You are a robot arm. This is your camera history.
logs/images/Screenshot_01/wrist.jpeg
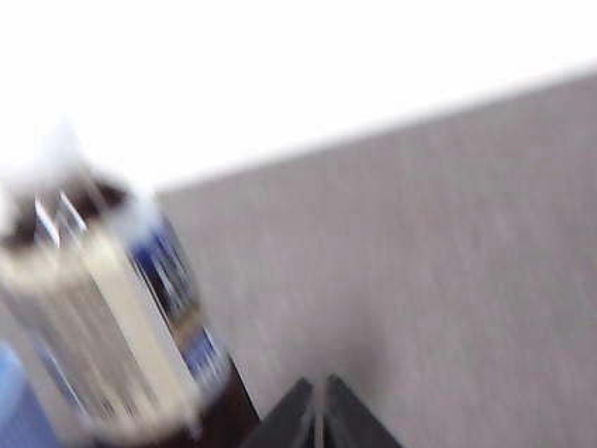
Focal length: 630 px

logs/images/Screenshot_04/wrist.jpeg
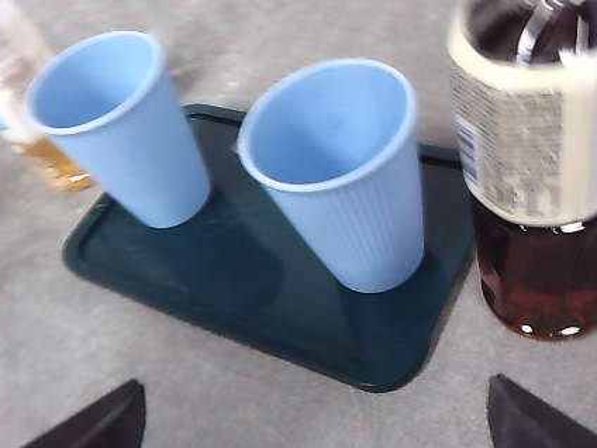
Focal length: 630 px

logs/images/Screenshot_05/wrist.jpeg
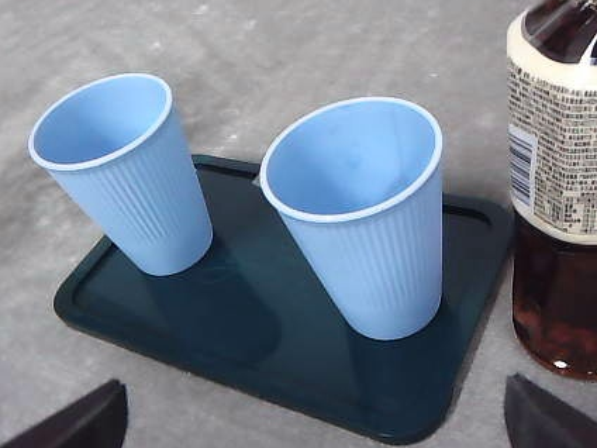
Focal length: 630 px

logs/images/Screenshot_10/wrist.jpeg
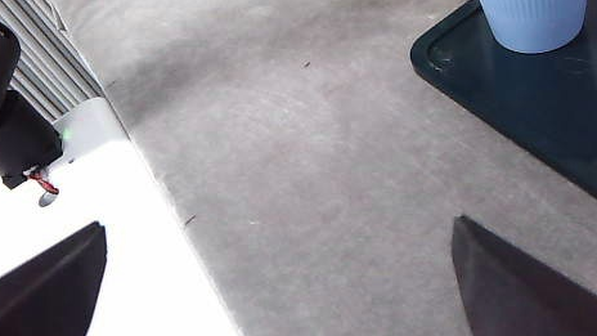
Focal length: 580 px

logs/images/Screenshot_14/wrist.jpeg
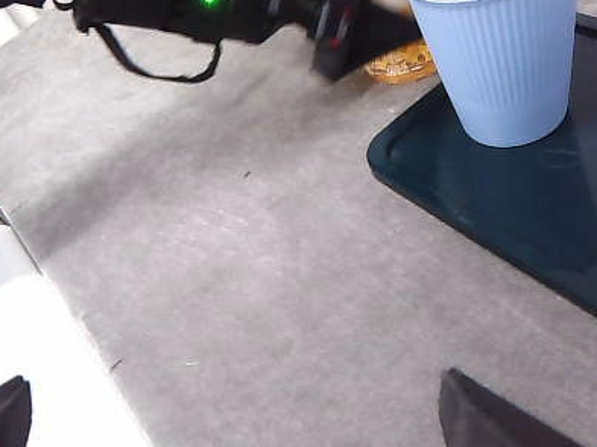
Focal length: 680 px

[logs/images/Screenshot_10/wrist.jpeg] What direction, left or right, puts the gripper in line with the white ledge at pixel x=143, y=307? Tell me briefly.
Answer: Left for the white ledge at pixel x=143, y=307.
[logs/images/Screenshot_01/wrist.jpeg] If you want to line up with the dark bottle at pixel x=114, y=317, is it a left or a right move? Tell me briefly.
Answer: Left, I think.
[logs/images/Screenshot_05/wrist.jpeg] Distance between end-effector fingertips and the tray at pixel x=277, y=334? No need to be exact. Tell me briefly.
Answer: 23 cm from the fingertips.
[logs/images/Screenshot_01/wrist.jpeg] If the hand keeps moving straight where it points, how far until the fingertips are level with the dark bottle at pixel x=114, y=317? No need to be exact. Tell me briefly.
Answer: 9 cm more.
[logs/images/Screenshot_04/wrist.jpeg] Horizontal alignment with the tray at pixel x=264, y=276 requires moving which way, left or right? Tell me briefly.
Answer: Should be left.
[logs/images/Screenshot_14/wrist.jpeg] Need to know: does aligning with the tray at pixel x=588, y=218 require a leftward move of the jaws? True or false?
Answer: false
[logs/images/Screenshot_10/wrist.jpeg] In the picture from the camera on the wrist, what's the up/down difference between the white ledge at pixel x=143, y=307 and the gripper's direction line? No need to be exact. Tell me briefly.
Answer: 18 cm down.
